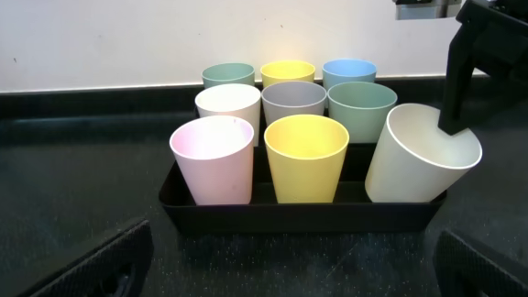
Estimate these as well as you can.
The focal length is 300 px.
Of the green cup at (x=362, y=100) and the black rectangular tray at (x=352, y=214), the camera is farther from the green cup.
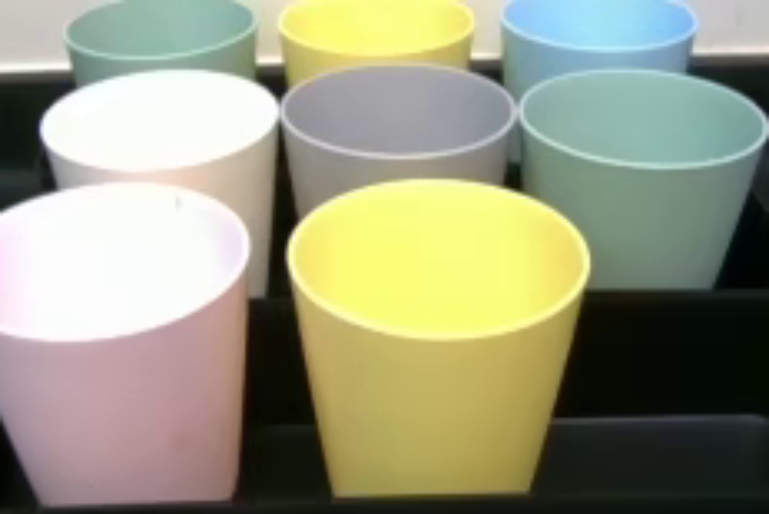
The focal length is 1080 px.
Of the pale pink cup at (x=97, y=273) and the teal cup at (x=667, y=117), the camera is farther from the teal cup.
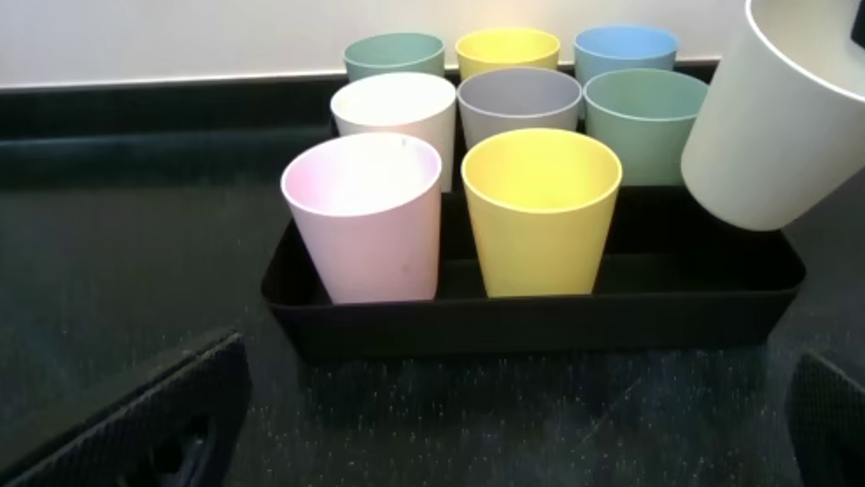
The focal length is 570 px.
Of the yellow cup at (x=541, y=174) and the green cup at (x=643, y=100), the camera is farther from the green cup.
